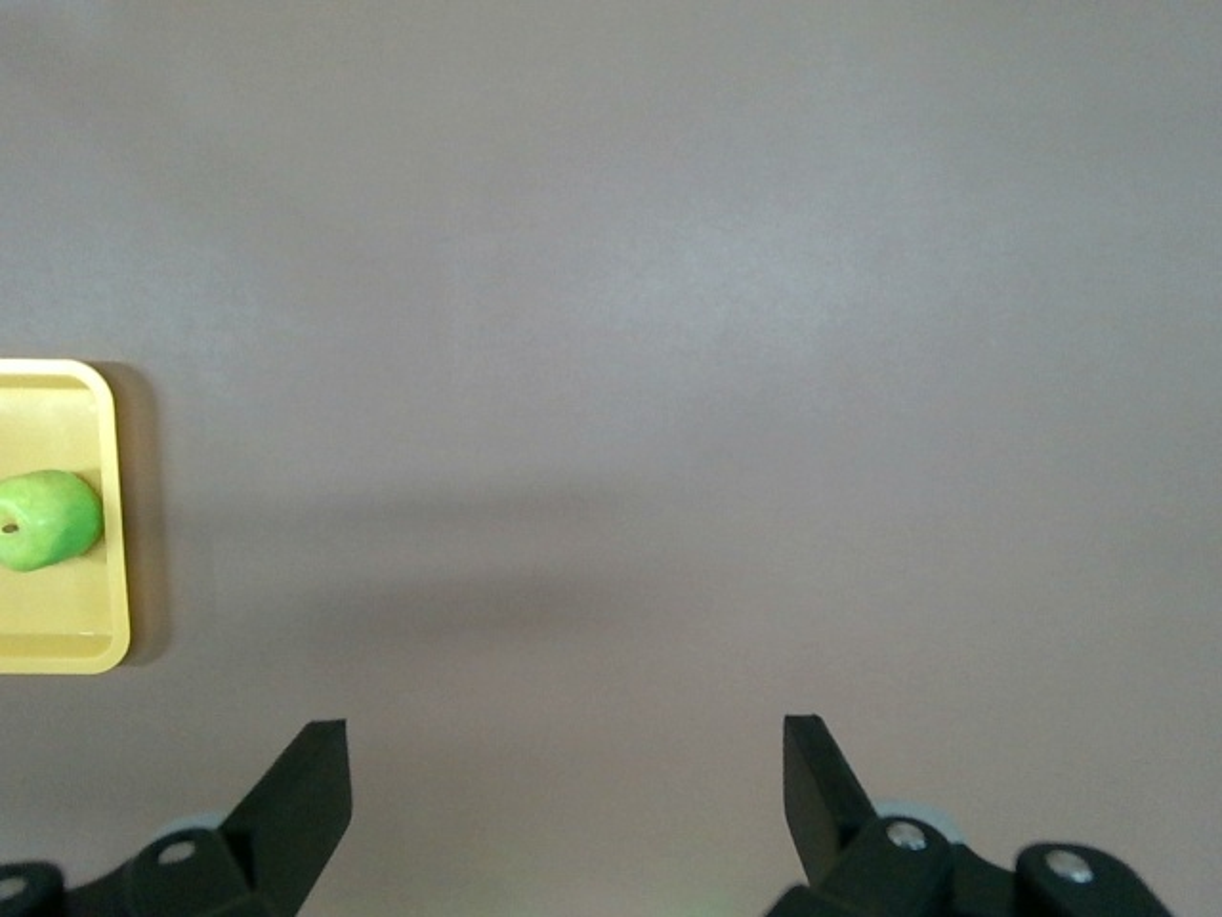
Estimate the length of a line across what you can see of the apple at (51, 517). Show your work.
True size ~ 7.5 cm
Edges: (51, 470), (51, 564)
Size in pixels = 564 - 470 = 94 px
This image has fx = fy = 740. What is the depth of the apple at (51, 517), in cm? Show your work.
Distance = focal length * true size / size in pixels = 740 * 7.5 / 94 = 59.0 cm
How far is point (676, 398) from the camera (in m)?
0.61
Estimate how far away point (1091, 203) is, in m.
0.59
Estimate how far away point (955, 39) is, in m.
0.57
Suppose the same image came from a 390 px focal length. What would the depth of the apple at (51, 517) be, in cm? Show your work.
Distance = focal length * true size / size in pixels = 390 * 7.5 / 94 = 31.1 cm
